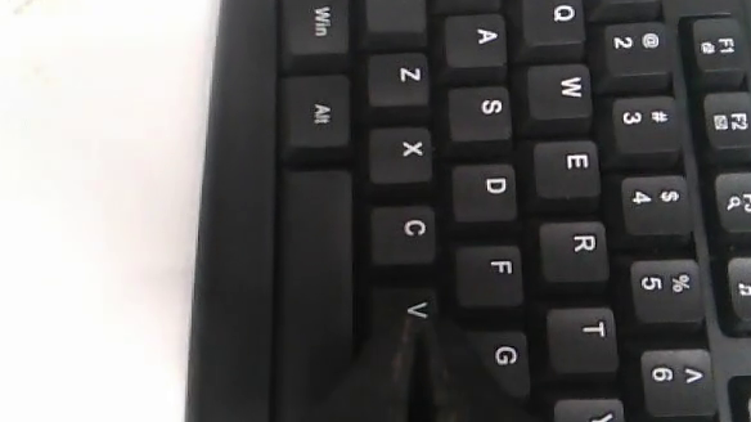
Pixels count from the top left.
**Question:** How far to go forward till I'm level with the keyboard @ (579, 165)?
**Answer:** 0.041 m.

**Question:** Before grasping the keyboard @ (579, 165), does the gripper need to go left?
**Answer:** No.

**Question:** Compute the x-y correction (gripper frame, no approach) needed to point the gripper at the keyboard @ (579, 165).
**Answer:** Right 0.038 m, up 0.033 m.

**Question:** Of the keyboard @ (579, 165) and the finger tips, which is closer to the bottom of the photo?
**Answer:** The finger tips.

